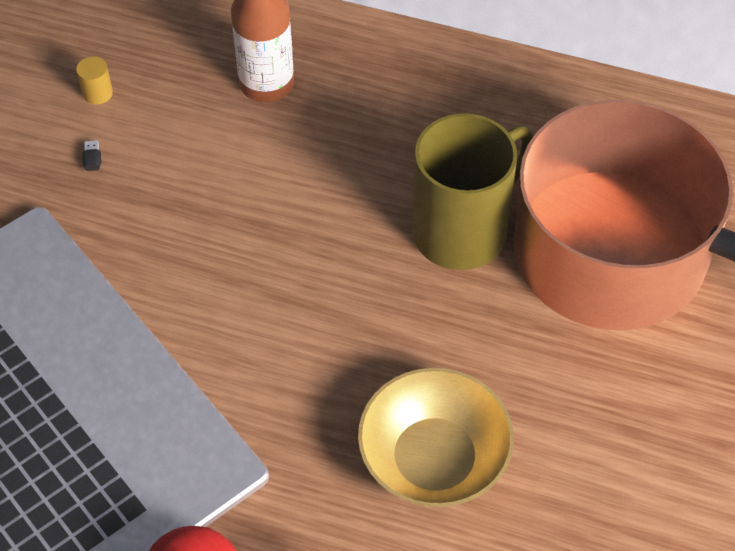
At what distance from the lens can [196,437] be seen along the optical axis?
1.151 m

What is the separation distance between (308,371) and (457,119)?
23.9 centimetres

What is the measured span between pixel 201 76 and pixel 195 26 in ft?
0.208

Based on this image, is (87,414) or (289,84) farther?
(289,84)

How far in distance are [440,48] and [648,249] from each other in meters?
0.289

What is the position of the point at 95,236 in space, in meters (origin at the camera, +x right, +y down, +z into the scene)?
(-0.235, -0.034, 1.273)

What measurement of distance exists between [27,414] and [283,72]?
390 millimetres

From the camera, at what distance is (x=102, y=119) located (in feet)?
4.413

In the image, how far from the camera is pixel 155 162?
1.318 m

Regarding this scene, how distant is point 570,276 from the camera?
1.175 metres

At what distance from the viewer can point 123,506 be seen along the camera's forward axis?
1.118 meters

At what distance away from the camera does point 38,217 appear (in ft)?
4.165

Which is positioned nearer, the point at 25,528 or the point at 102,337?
the point at 25,528

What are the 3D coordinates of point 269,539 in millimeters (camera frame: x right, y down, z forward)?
(-74, 199, 1117)

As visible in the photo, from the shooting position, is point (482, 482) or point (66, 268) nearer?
point (482, 482)

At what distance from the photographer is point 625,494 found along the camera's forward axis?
1.136m

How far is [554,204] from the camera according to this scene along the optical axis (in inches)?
50.60

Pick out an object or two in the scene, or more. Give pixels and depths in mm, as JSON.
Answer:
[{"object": "cylinder", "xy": [94, 80], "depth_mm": 1329}, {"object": "pot", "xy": [621, 213], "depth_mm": 1279}]
